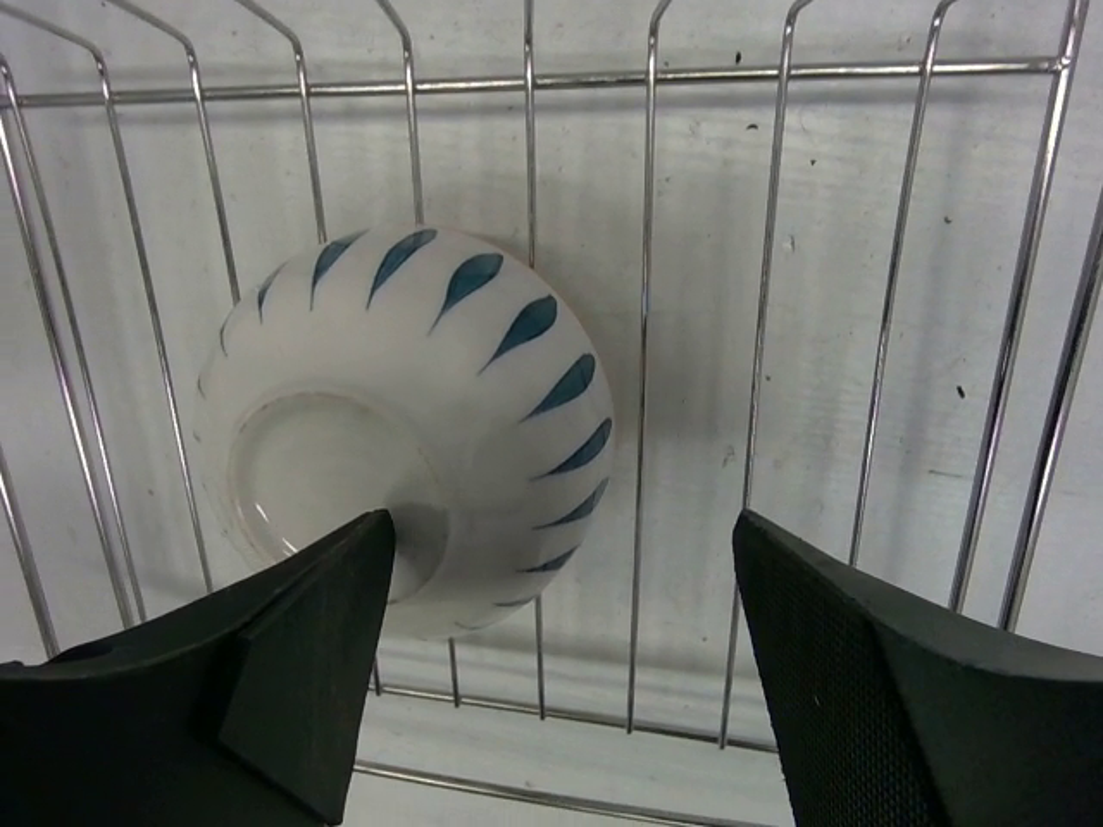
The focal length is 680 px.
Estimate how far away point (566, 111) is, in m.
0.188
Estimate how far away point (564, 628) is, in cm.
24.2
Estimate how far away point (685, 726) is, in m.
0.244
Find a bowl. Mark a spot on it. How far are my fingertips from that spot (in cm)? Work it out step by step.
Where the fingertips would meet: at (558, 505), depth ≈ 14.9 cm
Bowl: at (404, 371), depth ≈ 14.0 cm
Forward = object depth - fingertip depth = 14.0 - 14.9 = -0.9 cm
Right of the fingertips ≈ -3.2 cm
Down from the fingertips ≈ -2.9 cm
Total distance = √(forward² + right² + down²) = √((-0.9)² + (-3.2)² + (-2.9)²) = 4.4 cm
